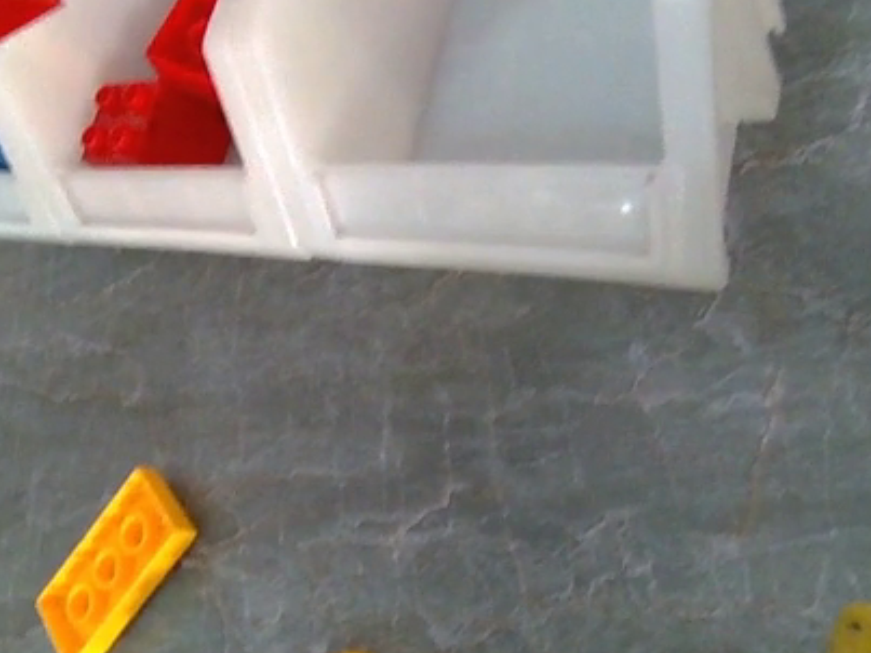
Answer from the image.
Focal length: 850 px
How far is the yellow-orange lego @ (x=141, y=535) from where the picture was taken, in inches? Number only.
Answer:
11.3
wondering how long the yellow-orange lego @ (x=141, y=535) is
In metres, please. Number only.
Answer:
0.067
